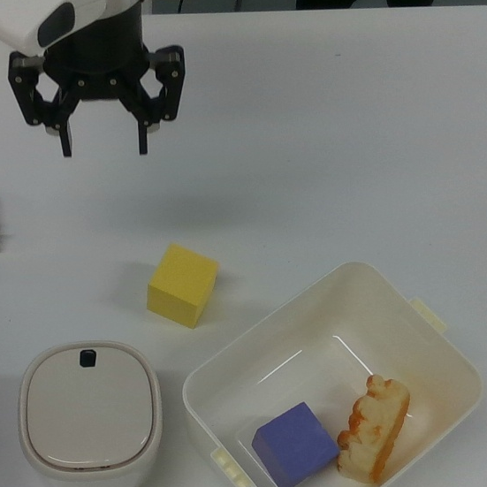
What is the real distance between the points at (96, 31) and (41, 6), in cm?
6.2
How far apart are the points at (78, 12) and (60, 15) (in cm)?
1.4
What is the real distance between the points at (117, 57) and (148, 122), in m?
0.096
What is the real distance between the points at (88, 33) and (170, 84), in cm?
9.8
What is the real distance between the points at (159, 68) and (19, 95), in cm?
11.5
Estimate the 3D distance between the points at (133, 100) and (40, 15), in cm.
15.2
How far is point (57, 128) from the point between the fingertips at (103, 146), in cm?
4.9
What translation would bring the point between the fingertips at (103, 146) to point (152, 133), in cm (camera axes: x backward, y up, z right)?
2.2, 0.7, 4.4
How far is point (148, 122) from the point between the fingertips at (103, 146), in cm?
6.0
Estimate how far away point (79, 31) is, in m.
0.550
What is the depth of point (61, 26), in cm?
51.5
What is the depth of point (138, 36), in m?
0.585
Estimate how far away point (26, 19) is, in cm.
49.7
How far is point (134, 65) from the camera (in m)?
0.613
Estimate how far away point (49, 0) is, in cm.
49.8
